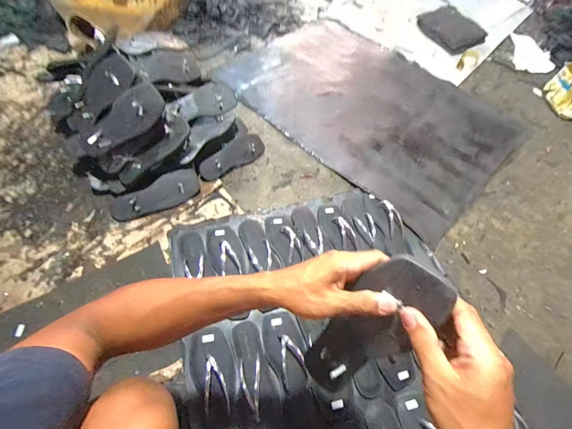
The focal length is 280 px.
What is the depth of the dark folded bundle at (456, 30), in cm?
132.9
